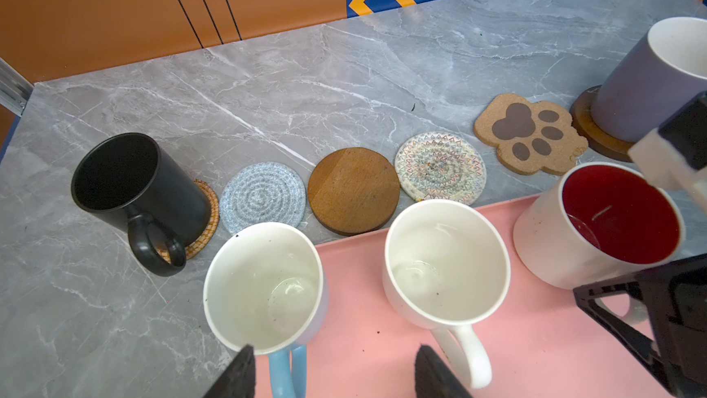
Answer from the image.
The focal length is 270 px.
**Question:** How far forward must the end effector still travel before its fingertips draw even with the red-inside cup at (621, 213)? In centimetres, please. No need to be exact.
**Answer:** The red-inside cup at (621, 213): 15 centimetres.

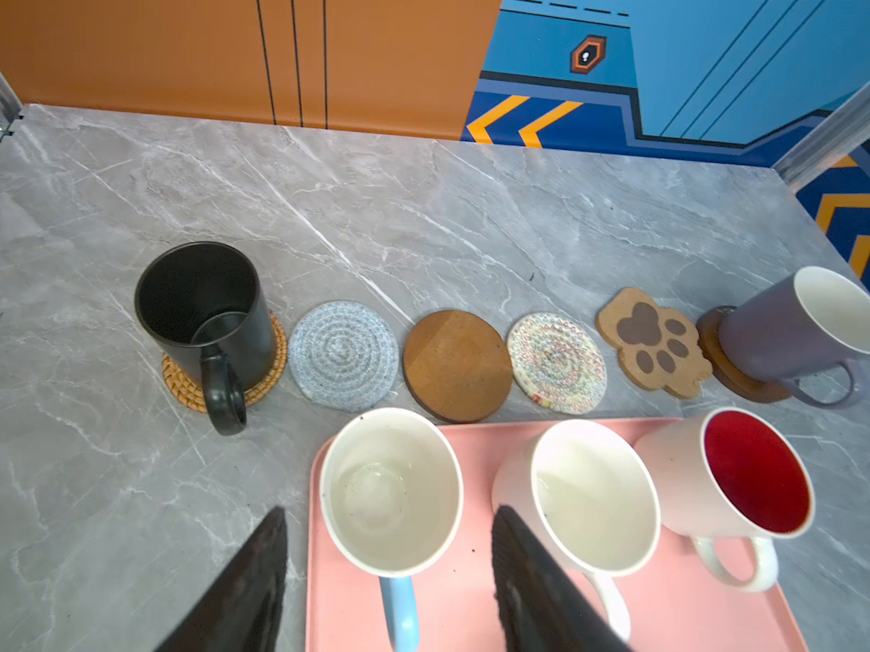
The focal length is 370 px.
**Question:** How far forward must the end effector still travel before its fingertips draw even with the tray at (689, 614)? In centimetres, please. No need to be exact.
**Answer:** The tray at (689, 614): 10 centimetres.

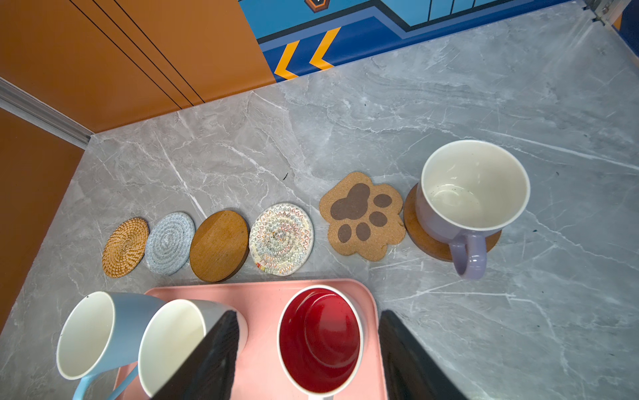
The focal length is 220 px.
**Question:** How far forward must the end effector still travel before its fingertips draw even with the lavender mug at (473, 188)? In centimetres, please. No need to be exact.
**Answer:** The lavender mug at (473, 188): 18 centimetres.

